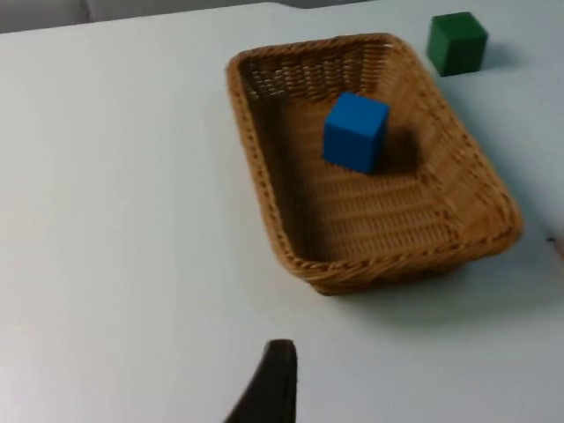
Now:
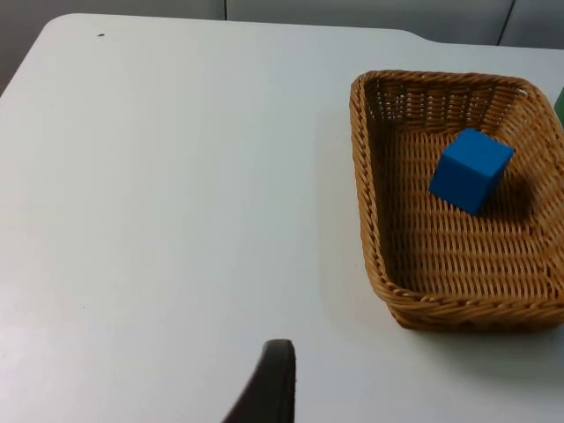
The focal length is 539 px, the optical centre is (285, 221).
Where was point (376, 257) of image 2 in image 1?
[280, 237]
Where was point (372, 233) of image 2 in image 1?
[272, 213]
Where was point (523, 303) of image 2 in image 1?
[422, 251]
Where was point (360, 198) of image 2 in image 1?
[256, 181]
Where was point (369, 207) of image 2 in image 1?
[265, 189]
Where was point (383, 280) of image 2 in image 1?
[290, 257]
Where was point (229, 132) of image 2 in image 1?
[114, 141]
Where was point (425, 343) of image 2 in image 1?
[345, 307]
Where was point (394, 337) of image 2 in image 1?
[315, 308]
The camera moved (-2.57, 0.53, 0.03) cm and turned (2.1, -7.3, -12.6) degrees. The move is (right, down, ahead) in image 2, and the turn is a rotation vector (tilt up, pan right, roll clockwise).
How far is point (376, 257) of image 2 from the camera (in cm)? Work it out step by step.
In image 1: (280, 237)
Lens distortion: small
Without the rotation = (280, 237) rotated by (-2.1, 7.3, 12.6) degrees = (343, 263)
Disparity in x = 343 - 376 = -33 px
Pixels from centre = 343 - 285 = 58 px
Depth = (focal length * move right - pixels from centre * move ahead) / disparity = (539 * (-2.57) - 58 * 0.03) / (-33) = (-1385.23 - 1.74) / (-33) = -1386.97 / (-33) = 42.0 cm
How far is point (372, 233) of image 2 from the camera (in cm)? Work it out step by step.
In image 1: (272, 213)
Lens distortion: small
Without the rotation = (272, 213) rotated by (-2.1, 7.3, 12.6) degrees = (340, 238)
Disparity in x = 340 - 372 = -32 px
Pixels from centre = 340 - 285 = 55 px
Depth = (focal length * move right - pixels from centre * move ahead) / disparity = (539 * (-2.57) - 55 * 0.03) / (-32) = (-1385.23 - 1.65) / (-32) = -1386.88 / (-32) = 43.3 cm
